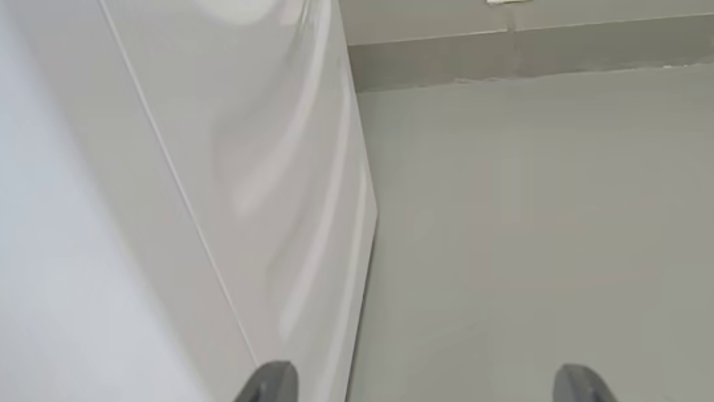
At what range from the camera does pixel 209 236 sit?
33.8 cm

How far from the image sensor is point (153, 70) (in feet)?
0.989

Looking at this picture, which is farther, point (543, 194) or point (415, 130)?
point (415, 130)

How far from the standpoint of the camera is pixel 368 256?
0.753m

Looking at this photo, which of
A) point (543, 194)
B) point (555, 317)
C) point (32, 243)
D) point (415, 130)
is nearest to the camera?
point (32, 243)

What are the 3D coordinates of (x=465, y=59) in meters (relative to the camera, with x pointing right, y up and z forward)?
(0.170, 0.217, 1.065)

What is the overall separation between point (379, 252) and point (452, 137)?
264mm

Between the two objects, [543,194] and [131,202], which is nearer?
[131,202]

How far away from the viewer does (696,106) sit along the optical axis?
36.25 inches

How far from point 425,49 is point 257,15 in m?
0.658

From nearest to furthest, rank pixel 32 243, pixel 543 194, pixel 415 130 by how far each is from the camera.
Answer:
pixel 32 243 < pixel 543 194 < pixel 415 130

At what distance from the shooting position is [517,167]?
86.6 cm

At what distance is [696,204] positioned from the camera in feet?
2.433

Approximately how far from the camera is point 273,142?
0.453 metres

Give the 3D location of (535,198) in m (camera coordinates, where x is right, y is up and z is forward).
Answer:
(0.220, 0.004, 0.806)

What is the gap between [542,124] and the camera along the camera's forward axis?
0.948 metres

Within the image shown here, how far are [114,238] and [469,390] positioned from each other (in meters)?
0.402

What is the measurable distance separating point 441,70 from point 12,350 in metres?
0.867

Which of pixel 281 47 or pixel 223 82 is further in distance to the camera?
pixel 281 47

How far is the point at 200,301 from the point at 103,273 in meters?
0.059

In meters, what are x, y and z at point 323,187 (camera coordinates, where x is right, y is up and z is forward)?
(-0.029, 0.010, 0.571)

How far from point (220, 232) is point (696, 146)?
71.1 cm

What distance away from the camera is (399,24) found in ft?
3.686
